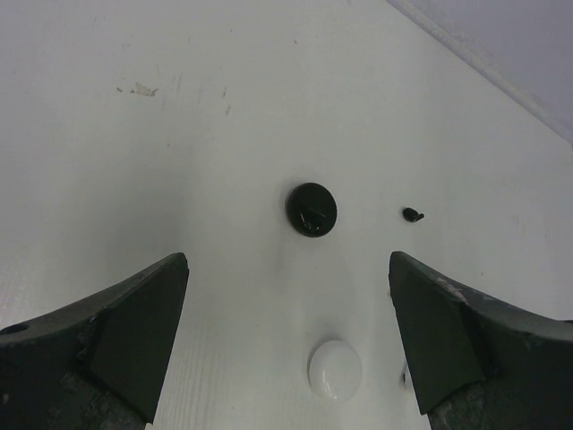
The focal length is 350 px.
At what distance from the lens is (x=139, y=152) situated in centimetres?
25.0

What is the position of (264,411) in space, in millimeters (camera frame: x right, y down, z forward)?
(-21, 149, 261)

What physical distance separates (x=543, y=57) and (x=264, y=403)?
0.620 metres

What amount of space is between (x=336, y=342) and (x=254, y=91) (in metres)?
0.237

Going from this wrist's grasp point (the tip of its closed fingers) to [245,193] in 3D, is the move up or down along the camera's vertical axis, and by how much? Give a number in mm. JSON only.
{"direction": "up", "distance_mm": 36}

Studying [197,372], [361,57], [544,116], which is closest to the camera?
[197,372]

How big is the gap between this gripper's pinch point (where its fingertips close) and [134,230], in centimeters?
13.8

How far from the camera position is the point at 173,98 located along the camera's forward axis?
0.272 meters

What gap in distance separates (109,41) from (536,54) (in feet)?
1.927

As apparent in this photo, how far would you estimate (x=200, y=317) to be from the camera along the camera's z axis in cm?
25.0

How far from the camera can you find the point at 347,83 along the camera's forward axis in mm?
388

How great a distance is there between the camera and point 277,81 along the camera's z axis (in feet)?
1.094

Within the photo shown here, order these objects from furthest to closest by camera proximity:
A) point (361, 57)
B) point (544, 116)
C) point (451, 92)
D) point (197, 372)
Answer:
1. point (544, 116)
2. point (451, 92)
3. point (361, 57)
4. point (197, 372)

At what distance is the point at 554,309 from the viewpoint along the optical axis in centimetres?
55.2

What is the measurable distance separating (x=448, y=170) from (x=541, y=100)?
0.325m

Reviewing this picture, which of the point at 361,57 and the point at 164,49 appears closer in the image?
the point at 164,49

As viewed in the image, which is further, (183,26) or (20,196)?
(183,26)

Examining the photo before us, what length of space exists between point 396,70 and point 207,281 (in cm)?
35.7

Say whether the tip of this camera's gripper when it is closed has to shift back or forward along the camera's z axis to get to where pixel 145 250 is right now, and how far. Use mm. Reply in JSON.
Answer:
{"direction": "forward", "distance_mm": 90}

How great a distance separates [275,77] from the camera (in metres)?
0.333

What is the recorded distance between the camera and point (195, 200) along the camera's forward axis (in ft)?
0.872

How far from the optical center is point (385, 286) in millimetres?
357

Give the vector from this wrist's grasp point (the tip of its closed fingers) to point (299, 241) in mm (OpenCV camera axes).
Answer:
(9, 5, 161)

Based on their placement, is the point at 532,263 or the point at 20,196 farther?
the point at 532,263

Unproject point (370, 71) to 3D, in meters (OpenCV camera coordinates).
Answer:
(0.093, -0.170, 0.414)

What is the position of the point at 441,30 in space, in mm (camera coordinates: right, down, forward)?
(217, -267, 500)

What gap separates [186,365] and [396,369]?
21.0 cm
